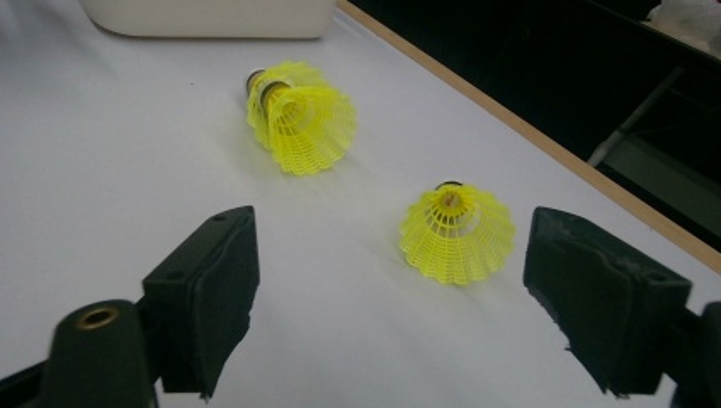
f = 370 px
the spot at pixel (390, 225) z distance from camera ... 9.8 inches
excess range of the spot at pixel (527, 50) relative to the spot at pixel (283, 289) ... 46.5 inches
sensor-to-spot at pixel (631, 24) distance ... 34.9 inches
